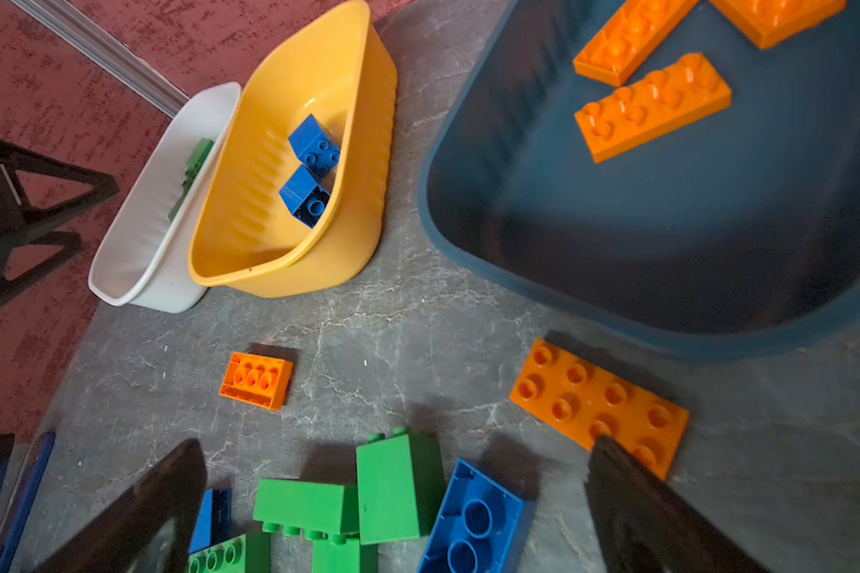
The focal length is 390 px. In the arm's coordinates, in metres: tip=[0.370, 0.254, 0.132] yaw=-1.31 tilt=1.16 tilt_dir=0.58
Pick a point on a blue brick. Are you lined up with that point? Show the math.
Blue brick: pixel (473, 529)
Going straight down, the gripper lands at: (540, 485)
Gap right in the image: about -0.024 m
Gap up in the image: about -0.014 m
Image right, in the arm's axes = (cos(yaw), sin(yaw)) = (cos(-1.31), sin(-1.31)) = (0.258, -0.966)
Image up, in the arm's axes = (-sin(yaw), cos(yaw)) = (0.966, 0.258)
Move = gap right * image right + gap up * image up = -0.024 * (0.258, -0.966) + (-0.014) * (0.966, 0.258) = (-0.020, 0.020) m
Target = tip + move = (0.370, 0.254) + (-0.020, 0.020) = (0.350, 0.274) m
Distance to move = sqrt((-0.020)^2 + 0.020^2) = 0.028 m
Lined up (within 0.02 m)? 0.028 >= 0.02, so no
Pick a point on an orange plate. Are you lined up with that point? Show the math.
Orange plate: pixel (587, 396)
Going straight down, the gripper lands at: (540, 485)
Gap right in the image: about 0.031 m
Gap up in the image: about 0.030 m
Image right, in the arm's axes = (cos(yaw), sin(yaw)) = (cos(-1.31), sin(-1.31)) = (0.258, -0.966)
Image up, in the arm's axes = (-sin(yaw), cos(yaw)) = (0.966, 0.258)
Move = gap right * image right + gap up * image up = 0.031 * (0.258, -0.966) + 0.030 * (0.966, 0.258) = (0.037, -0.022) m
Target = tip + move = (0.370, 0.254) + (0.037, -0.022) = (0.407, 0.232) m
Distance to move = sqrt(0.037^2 + (-0.022)^2) = 0.043 m
Lined up (within 0.02 m)? 0.043 >= 0.02, so no
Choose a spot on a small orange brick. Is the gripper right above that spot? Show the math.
Small orange brick: pixel (256, 379)
Going straight down, the gripper lands at: (540, 485)
Gap right in the image: about -0.194 m
Gap up in the image: about 0.072 m
Image right, in the arm's axes = (cos(yaw), sin(yaw)) = (cos(-1.31), sin(-1.31)) = (0.258, -0.966)
Image up, in the arm's axes = (-sin(yaw), cos(yaw)) = (0.966, 0.258)
Move = gap right * image right + gap up * image up = -0.194 * (0.258, -0.966) + 0.072 * (0.966, 0.258) = (0.019, 0.206) m
Target = tip + move = (0.370, 0.254) + (0.019, 0.206) = (0.389, 0.460) m
Distance to move = sqrt(0.019^2 + 0.206^2) = 0.207 m
Lined up (within 0.02 m)? 0.207 >= 0.02, so no
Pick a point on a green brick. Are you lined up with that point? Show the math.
Green brick: pixel (400, 487)
Going straight down, the gripper lands at: (540, 485)
Gap right in the image: about -0.053 m
Gap up in the image: about 0.001 m
Image right, in the arm's axes = (cos(yaw), sin(yaw)) = (cos(-1.31), sin(-1.31)) = (0.258, -0.966)
Image up, in the arm's axes = (-sin(yaw), cos(yaw)) = (0.966, 0.258)
Move = gap right * image right + gap up * image up = -0.053 * (0.258, -0.966) + 0.001 * (0.966, 0.258) = (-0.013, 0.051) m
Target = tip + move = (0.370, 0.254) + (-0.013, 0.051) = (0.357, 0.305) m
Distance to move = sqrt((-0.013)^2 + 0.051^2) = 0.053 m
Lined up (within 0.02 m)? 0.053 >= 0.02, so no
